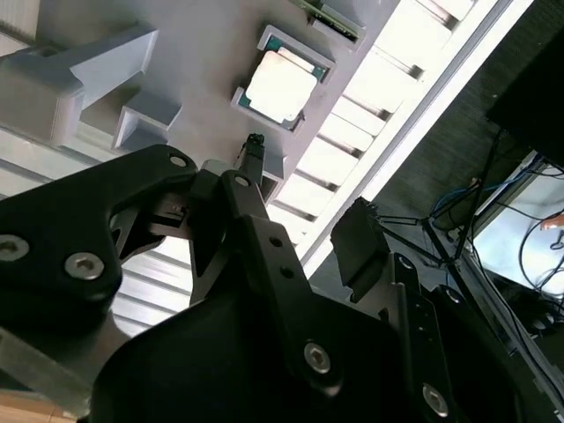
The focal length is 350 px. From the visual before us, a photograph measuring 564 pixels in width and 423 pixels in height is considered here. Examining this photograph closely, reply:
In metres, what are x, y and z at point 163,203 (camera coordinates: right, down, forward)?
(-0.034, -0.002, 0.101)

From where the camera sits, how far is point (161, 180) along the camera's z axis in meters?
0.097

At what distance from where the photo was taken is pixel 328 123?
0.296 meters

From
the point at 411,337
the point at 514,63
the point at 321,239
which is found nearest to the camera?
the point at 411,337

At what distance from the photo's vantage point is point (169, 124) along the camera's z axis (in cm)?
25.1

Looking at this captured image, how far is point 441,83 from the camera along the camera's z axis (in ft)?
0.914

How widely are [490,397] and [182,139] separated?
27.2 cm

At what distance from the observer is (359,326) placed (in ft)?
0.272

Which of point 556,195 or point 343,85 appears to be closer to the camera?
point 343,85

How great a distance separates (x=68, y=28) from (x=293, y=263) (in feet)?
0.878

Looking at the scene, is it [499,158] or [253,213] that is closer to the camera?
[253,213]

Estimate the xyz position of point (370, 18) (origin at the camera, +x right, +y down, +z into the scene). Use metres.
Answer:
(0.064, -0.135, 0.245)

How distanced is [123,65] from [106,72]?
2.7cm

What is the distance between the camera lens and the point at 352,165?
31.9cm

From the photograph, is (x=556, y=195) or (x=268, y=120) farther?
(x=556, y=195)

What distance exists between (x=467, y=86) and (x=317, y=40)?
1057mm

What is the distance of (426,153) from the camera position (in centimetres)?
123.7

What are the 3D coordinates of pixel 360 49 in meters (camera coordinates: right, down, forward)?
(0.059, -0.118, 0.256)

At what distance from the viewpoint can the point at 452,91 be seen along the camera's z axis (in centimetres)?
28.2

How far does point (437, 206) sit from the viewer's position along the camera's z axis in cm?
134.8

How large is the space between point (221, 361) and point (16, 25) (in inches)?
12.08

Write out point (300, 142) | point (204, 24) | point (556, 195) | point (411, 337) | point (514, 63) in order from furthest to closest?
point (556, 195)
point (514, 63)
point (300, 142)
point (204, 24)
point (411, 337)

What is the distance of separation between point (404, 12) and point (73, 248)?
0.269m
